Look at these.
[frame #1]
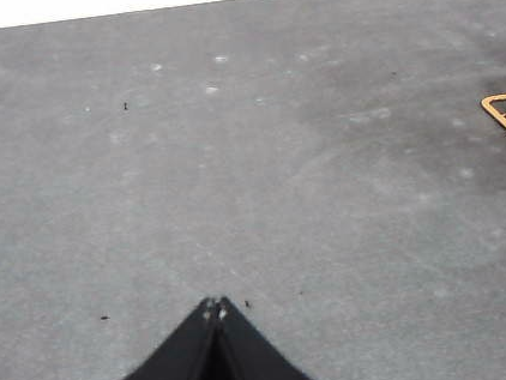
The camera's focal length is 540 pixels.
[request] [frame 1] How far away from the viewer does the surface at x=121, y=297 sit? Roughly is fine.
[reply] 279 millimeters
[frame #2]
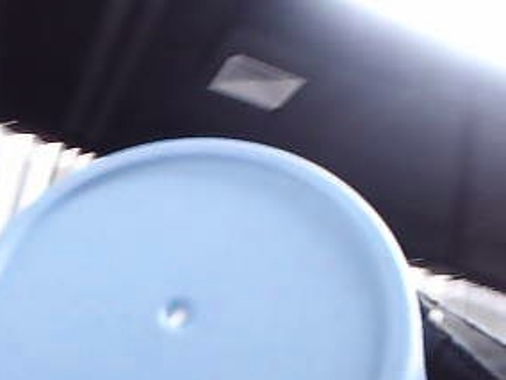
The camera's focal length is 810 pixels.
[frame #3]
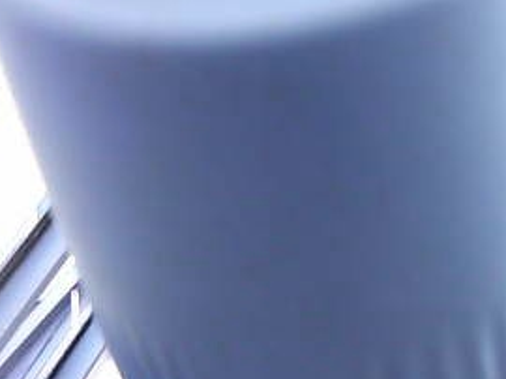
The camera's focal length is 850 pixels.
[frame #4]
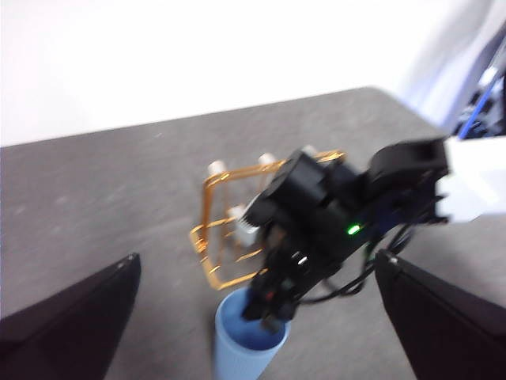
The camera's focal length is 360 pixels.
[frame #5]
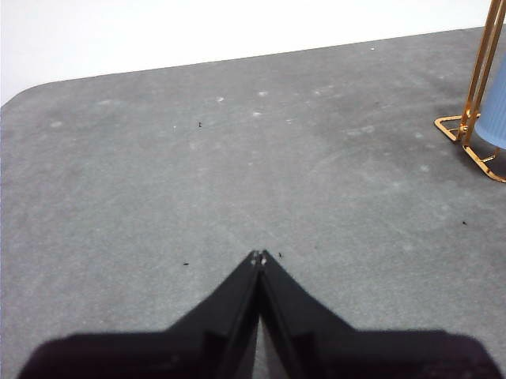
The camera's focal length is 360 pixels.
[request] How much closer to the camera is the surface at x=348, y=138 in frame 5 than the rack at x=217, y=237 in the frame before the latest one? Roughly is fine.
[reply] 222 millimeters
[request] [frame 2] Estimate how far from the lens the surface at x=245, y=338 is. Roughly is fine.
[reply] 97 millimeters
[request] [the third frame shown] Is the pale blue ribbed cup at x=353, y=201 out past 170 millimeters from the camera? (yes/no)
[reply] no
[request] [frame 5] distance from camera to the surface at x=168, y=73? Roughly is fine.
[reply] 663 millimeters
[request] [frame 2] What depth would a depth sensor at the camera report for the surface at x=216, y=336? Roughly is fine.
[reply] 97 millimeters
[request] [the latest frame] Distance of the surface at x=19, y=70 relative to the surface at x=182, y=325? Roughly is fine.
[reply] 781 millimeters
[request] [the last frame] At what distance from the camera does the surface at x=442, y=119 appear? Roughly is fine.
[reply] 413 millimeters
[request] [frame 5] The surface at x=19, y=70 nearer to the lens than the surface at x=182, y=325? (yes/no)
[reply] no
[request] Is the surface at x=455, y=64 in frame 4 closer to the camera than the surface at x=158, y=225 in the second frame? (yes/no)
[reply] no
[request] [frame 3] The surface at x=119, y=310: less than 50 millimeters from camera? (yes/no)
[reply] no
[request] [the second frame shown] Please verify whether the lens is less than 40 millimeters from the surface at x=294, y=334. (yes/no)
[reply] no
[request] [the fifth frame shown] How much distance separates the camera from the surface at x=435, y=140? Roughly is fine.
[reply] 381 millimeters
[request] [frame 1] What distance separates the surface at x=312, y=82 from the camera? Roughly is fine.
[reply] 481 millimeters
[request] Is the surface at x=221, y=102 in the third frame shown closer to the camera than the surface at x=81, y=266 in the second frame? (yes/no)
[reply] yes
